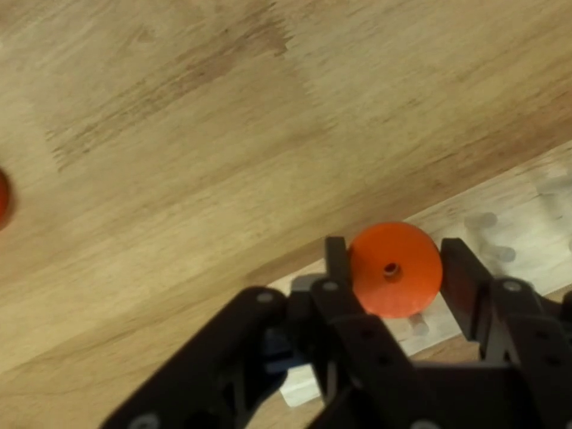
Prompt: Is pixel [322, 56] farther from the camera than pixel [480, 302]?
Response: Yes

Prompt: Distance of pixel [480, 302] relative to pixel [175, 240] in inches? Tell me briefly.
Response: ~5.6 inches

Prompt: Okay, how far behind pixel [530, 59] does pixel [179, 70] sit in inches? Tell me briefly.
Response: Close to 1.2 inches.

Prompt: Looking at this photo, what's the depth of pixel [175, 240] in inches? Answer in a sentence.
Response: Pixel [175, 240] sits about 8.5 inches away.

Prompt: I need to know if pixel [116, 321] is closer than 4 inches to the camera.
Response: No

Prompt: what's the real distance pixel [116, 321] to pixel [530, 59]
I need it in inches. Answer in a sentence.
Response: I'd say 9.1 inches.

